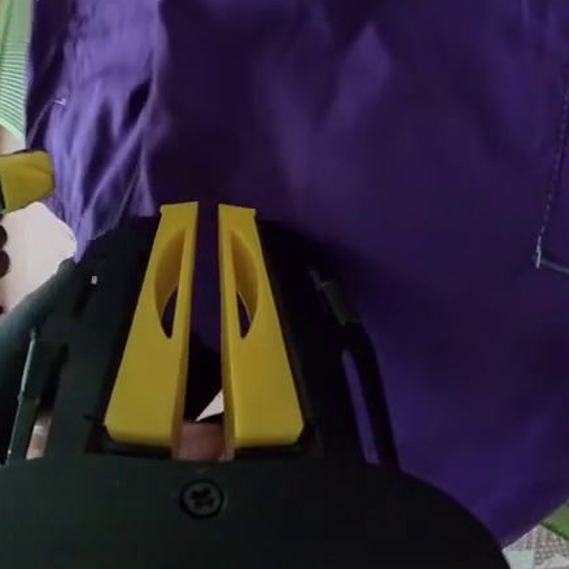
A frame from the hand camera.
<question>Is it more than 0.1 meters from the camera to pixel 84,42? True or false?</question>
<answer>True.</answer>
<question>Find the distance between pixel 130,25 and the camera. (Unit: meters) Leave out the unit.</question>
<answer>0.22</answer>
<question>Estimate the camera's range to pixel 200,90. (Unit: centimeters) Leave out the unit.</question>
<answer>18</answer>
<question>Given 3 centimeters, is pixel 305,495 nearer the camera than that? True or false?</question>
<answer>False.</answer>
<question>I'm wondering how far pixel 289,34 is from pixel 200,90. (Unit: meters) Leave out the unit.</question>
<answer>0.06</answer>
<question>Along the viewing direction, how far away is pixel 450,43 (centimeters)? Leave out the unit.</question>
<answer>12</answer>
